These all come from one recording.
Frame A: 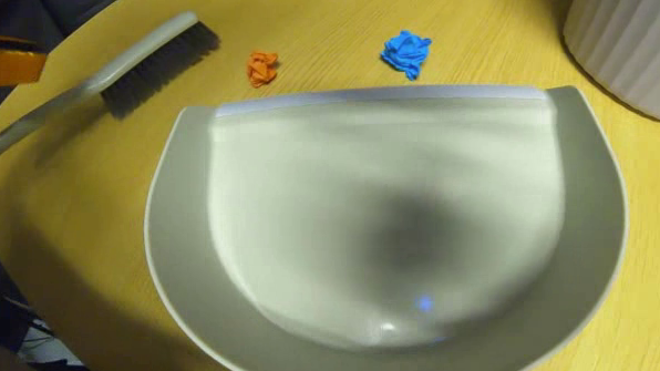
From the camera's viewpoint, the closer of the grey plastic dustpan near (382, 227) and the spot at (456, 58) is the grey plastic dustpan near (382, 227).
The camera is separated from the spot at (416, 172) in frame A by 16.8 centimetres.
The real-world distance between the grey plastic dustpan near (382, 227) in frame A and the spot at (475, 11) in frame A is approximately 32.9 centimetres.
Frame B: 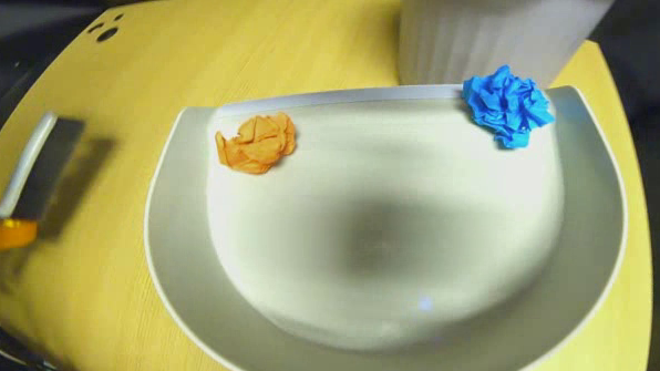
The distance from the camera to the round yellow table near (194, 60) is 34.9 centimetres.
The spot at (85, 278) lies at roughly 24.3 centimetres from the camera.
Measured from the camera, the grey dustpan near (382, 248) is 15.9 centimetres away.
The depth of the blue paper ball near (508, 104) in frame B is 15.5 centimetres.
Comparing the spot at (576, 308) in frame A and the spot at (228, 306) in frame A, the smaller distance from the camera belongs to the spot at (576, 308) in frame A.
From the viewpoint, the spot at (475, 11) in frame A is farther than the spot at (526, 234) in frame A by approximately 18.7 centimetres.
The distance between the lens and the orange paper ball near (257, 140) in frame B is 18.6 centimetres.
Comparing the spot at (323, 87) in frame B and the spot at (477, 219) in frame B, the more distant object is the spot at (323, 87) in frame B.
